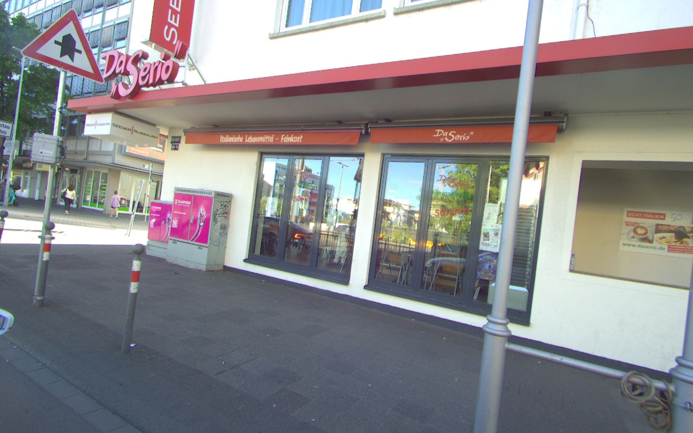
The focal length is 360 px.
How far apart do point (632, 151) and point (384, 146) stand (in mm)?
3544

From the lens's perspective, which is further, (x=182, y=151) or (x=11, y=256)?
(x=182, y=151)

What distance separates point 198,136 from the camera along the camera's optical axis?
834 cm

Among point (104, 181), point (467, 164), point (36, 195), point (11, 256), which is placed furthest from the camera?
point (36, 195)

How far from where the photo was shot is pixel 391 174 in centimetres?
671

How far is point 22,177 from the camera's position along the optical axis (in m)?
31.5

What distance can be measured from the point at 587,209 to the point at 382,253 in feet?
12.7

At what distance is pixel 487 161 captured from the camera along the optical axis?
5.60 metres

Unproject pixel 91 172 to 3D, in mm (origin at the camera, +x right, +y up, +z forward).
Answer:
(-19069, 3853, 26486)

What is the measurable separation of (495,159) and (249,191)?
5113mm

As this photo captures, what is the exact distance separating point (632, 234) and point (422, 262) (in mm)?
3765

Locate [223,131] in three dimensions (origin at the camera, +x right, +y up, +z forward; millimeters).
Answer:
(-2759, 2016, 7864)

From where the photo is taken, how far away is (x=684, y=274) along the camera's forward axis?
5861 mm

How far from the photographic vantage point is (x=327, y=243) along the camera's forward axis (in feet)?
34.7

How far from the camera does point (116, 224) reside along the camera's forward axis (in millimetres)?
19402

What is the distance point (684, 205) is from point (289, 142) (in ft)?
22.8

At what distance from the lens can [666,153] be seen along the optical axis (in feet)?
14.8

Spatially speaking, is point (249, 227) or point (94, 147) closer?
point (249, 227)

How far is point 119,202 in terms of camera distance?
2269cm

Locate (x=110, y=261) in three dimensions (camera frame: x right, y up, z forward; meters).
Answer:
(-5.17, -0.74, 7.77)

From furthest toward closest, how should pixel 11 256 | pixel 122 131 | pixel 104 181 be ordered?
pixel 104 181 > pixel 122 131 > pixel 11 256

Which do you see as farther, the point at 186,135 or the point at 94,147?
the point at 94,147

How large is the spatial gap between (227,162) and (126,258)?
10.4 ft
